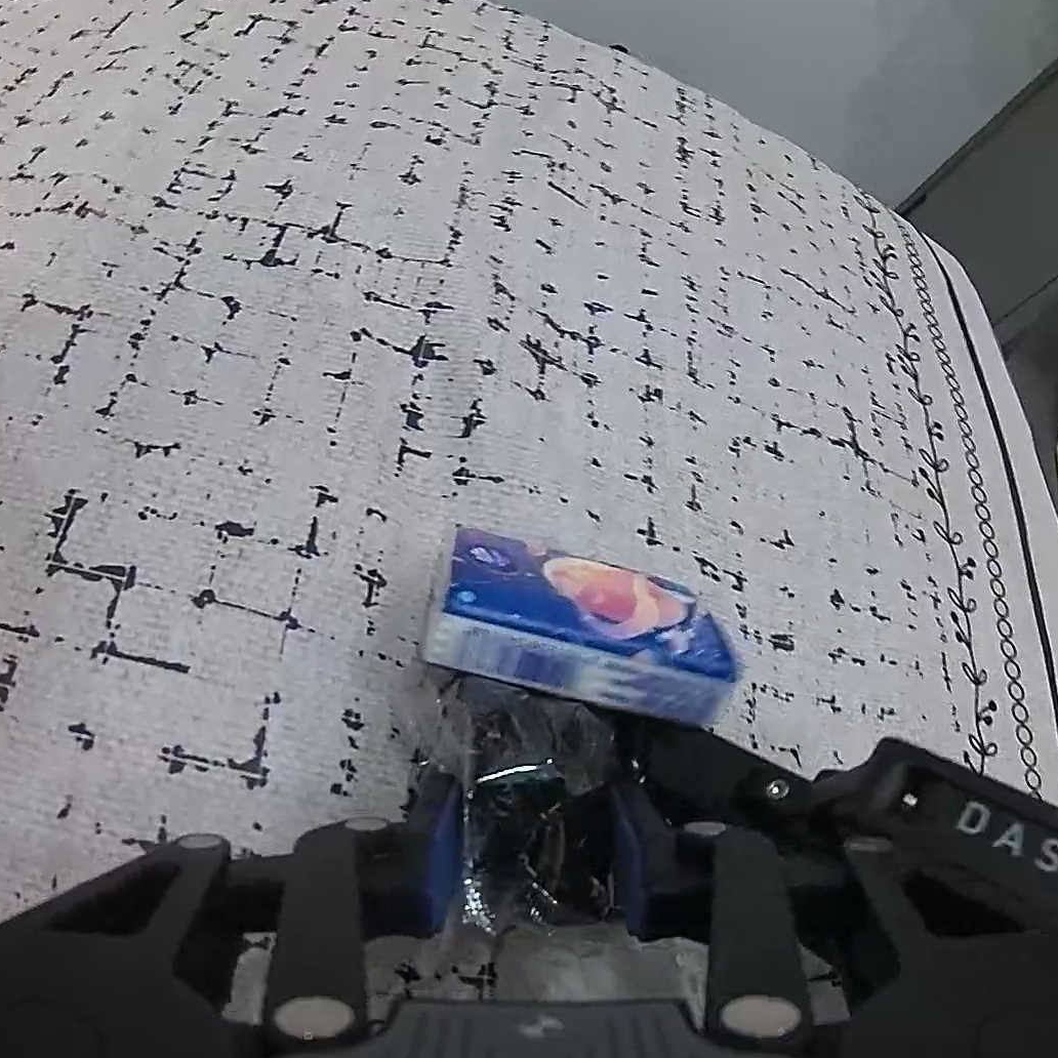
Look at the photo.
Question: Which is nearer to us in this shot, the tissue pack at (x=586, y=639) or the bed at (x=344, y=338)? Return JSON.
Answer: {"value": "tissue pack"}

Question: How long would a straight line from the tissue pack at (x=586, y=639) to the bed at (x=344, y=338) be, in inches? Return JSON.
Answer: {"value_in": 5.1}

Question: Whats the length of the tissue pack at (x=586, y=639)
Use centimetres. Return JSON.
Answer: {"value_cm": 7.0}

